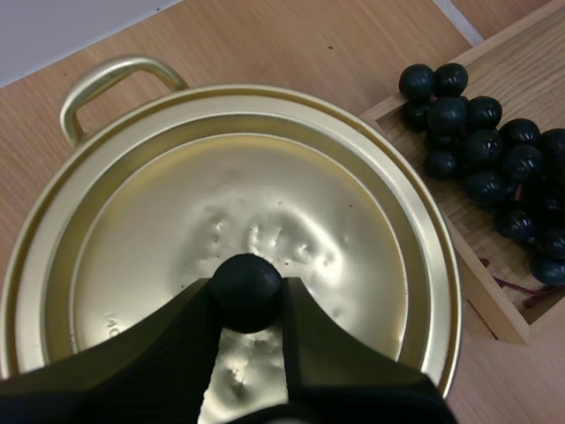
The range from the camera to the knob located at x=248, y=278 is 12 cm.
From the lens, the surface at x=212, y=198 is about 14 cm away.
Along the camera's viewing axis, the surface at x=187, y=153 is 14 cm out.
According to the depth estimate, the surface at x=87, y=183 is 13 cm from the camera.
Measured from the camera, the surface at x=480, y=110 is 19 cm away.
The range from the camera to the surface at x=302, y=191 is 14 cm.
